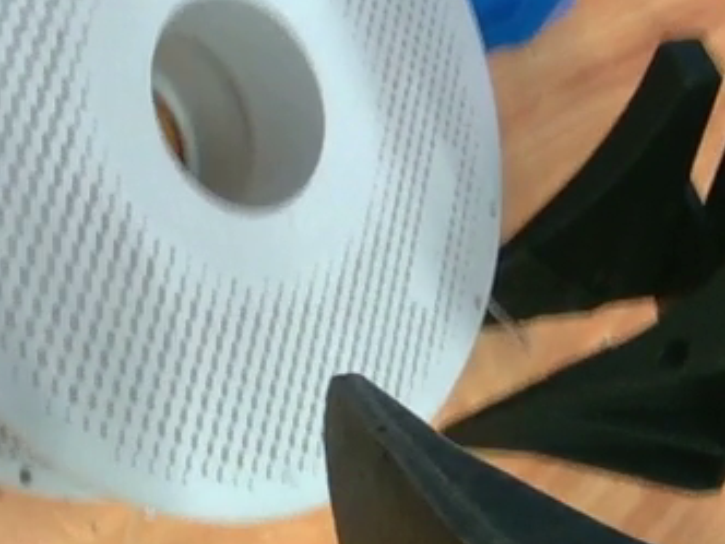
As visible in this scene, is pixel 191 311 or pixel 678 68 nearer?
pixel 191 311

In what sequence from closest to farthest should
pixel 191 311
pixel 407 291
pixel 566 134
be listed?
1. pixel 191 311
2. pixel 407 291
3. pixel 566 134

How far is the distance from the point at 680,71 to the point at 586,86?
0.662 ft

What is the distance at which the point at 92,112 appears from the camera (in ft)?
0.642

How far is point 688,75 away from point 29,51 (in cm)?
18.0

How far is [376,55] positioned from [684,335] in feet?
0.356

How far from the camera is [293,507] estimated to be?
223 mm

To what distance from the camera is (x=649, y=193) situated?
0.306 m

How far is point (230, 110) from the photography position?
0.860 feet

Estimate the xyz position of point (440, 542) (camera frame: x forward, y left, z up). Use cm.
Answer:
(9.1, -0.7, -2.5)

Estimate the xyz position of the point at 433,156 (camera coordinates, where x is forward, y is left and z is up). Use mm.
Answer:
(278, -18, 33)

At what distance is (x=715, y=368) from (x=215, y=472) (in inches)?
5.28

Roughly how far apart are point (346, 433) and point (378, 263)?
0.126 meters

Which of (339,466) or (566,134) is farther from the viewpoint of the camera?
(566,134)

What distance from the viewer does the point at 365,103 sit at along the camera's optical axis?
260mm

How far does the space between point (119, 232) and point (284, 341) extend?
0.169 feet

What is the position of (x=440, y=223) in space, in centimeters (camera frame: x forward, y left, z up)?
(27.6, -2.0, 1.4)

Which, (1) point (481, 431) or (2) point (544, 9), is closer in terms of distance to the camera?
(1) point (481, 431)

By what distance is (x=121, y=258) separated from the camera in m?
0.197

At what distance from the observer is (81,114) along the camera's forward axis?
19.4 cm

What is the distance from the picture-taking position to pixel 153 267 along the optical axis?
0.203 metres

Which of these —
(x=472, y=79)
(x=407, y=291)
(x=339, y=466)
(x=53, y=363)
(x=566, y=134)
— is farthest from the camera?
(x=566, y=134)

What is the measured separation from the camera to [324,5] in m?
0.253
